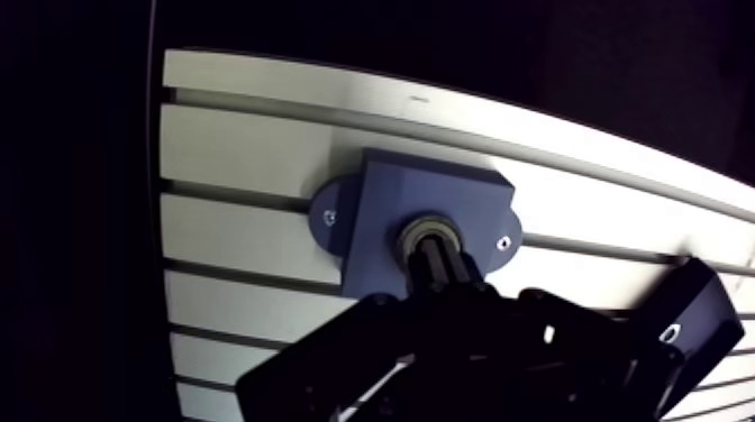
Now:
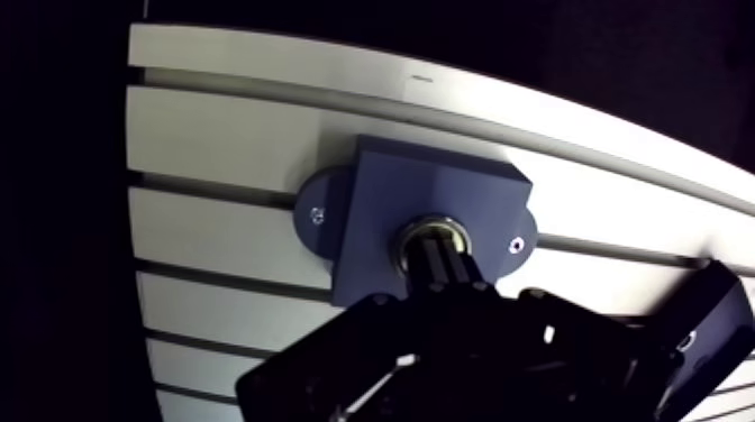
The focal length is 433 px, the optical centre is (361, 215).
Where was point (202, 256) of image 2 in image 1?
[226, 255]
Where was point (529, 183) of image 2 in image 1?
[512, 188]
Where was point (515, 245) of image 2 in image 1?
[502, 243]
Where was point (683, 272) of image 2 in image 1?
[664, 268]
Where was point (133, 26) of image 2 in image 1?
[167, 52]
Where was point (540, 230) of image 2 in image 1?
[527, 230]
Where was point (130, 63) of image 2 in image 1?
[165, 84]
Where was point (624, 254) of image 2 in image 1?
[606, 252]
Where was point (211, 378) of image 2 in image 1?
[229, 370]
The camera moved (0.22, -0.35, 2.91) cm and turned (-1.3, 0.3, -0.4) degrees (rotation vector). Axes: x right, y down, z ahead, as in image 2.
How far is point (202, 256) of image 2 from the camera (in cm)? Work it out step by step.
Match in image 1: (226, 255)
Lens distortion: too large to triangulate
Depth by eye ~ 20.8 cm
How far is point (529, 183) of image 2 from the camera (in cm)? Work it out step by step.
Match in image 1: (512, 188)
Lens distortion: too large to triangulate
Depth by eye ~ 17.4 cm
